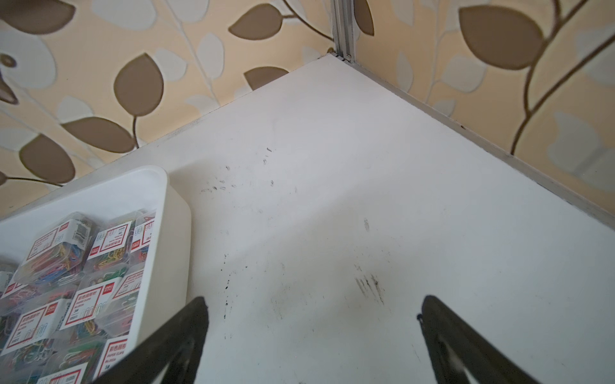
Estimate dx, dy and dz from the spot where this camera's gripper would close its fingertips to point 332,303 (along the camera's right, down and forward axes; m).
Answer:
(0.018, 0.050, 0.106)

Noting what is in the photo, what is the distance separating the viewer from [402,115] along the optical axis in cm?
33.0

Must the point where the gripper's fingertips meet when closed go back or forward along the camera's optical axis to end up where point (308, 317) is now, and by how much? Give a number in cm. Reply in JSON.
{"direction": "forward", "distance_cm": 10.4}

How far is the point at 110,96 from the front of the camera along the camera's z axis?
0.399 m

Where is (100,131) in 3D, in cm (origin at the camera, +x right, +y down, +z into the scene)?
(-41.8, -10.5, 42.3)

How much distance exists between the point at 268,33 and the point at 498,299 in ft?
1.751

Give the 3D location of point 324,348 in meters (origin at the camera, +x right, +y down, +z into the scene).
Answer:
(0.011, 0.127, 0.183)

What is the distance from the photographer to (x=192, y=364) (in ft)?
0.283

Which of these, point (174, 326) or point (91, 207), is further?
point (91, 207)

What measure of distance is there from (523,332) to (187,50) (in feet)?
1.904

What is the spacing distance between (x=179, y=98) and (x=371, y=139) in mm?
404

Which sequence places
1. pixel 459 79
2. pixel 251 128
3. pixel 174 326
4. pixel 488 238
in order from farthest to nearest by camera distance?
1. pixel 251 128
2. pixel 459 79
3. pixel 488 238
4. pixel 174 326

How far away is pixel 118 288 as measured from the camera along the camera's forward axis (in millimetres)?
217

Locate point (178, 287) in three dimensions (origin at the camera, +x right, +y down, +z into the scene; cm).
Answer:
(-13.7, 9.5, 22.0)

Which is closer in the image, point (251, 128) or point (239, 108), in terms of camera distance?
point (251, 128)

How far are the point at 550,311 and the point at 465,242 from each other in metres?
0.068

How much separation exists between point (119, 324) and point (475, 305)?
1.032 feet

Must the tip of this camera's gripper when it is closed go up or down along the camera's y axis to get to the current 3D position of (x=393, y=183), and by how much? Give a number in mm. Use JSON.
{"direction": "up", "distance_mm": 56}

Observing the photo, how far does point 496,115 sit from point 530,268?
0.700 ft

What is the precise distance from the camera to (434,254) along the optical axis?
8.12 inches

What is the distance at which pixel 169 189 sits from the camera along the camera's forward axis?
24.9 centimetres

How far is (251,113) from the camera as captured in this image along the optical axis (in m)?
0.433

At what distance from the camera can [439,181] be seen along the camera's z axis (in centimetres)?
25.0

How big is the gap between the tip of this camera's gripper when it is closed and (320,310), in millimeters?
119

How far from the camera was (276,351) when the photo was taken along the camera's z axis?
0.189 metres

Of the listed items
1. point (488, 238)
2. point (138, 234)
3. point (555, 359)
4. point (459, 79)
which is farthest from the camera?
point (459, 79)

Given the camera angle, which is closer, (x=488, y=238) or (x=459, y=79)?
(x=488, y=238)
